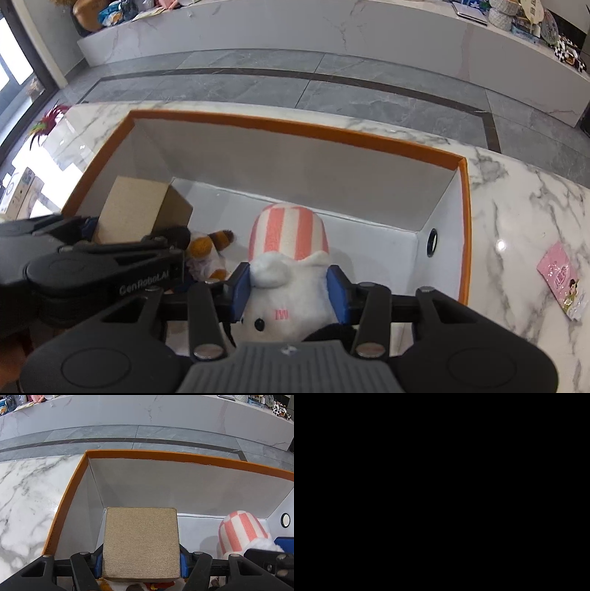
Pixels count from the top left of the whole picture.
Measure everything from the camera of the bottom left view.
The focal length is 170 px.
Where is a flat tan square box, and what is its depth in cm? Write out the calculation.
Position in the image: (141, 542)
Edges: (102, 545), (179, 546)
Apparent span = √((179 − 102)² + (546 − 545)²) = 77 px
Actual span ≈ 5.7 cm
Depth = focal length × actual span ÷ apparent span = 170 × 5.7 ÷ 77 = 12.6 cm
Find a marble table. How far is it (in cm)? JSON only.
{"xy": [17, 501], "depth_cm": 28.3}
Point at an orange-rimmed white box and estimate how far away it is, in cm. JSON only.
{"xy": [164, 454], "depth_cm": 16.8}
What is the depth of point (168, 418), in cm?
112.2
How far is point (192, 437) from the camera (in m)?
1.093
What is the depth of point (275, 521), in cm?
21.5
